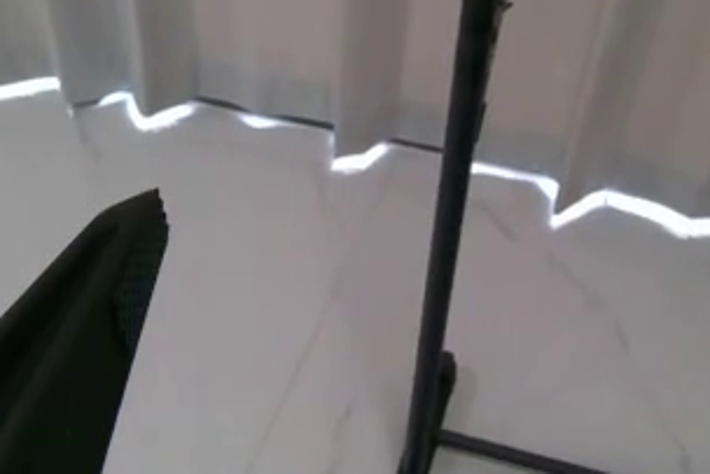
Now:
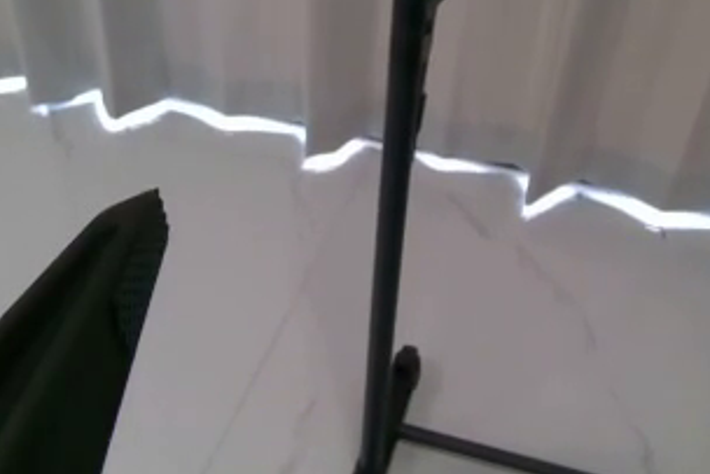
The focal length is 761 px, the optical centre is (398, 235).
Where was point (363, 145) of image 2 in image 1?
[389, 148]
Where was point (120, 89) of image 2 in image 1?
[152, 88]
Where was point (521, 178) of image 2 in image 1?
[550, 185]
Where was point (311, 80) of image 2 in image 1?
[343, 81]
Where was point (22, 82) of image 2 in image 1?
[54, 83]
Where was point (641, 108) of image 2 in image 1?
[670, 114]
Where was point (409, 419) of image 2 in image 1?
[447, 425]
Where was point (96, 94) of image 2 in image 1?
[125, 94]
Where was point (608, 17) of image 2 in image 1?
[640, 23]
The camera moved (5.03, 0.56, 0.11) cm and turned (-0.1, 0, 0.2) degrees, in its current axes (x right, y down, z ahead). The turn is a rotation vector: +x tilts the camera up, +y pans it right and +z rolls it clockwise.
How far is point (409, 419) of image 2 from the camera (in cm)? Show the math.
Match in image 1: (447, 425)
Lens distortion: small
Corrected for the turn = (447, 425) rotated by (0.1, 0, -0.2) degrees = (448, 423)
Parallax in x = 448 - 409 = 39 px
Pixels from centre = 448 - 398 = 50 px
Depth = (focal length * move right - pixels from centre * move ahead) / parallax = (761 * 5.03 - 50 * 0.11) / 39 = (3827.83 - 5.5) / 39 = 3822.33 / 39 = 98.0 cm
